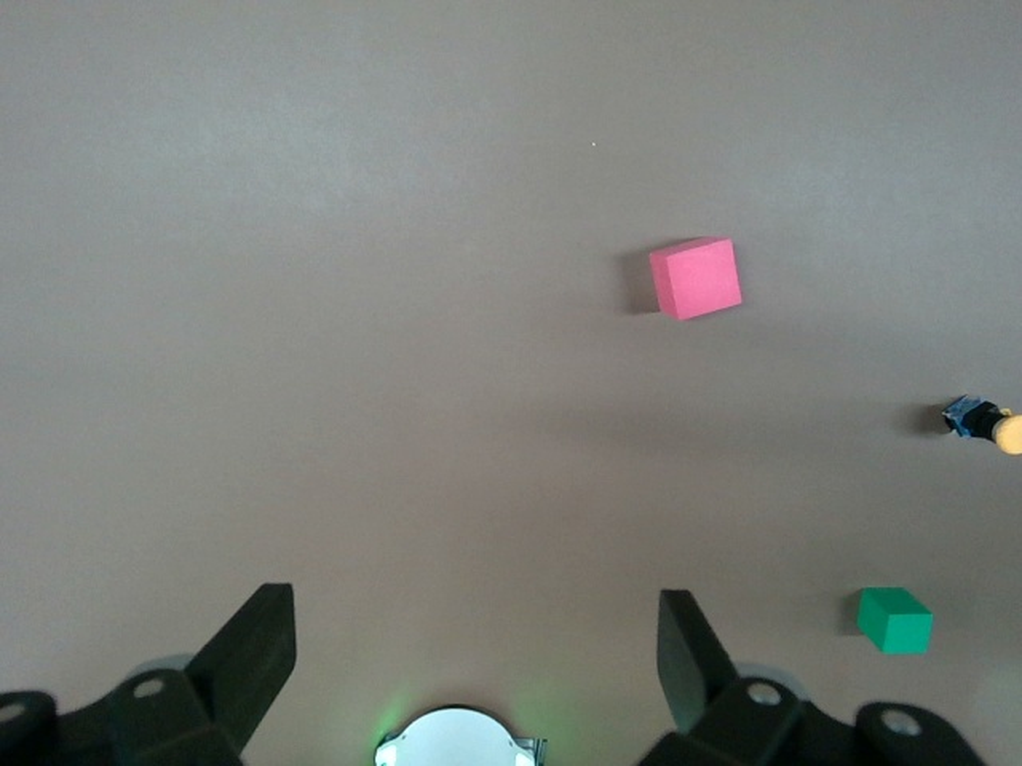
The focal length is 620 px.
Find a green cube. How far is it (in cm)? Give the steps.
Position in the image: (896, 621)
Endpoints: (895, 588), (895, 653)
Apparent size = 653 − 588 = 65 px
True size ≈ 7.0 cm
Depth = focal length × true size / apparent size = 620 × 7.0 / 65 = 66.8 cm
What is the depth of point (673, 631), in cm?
13.8
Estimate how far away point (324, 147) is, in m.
0.561
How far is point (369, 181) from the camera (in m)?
0.571
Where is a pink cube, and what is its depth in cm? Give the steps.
Position in the image: (693, 272)
Endpoints: (655, 286), (736, 270)
Apparent size = √((736 − 655)² + (286 − 270)²) = 83 px
True size ≈ 7.2 cm
Depth = focal length × true size / apparent size = 620 × 7.2 / 83 = 53.8 cm
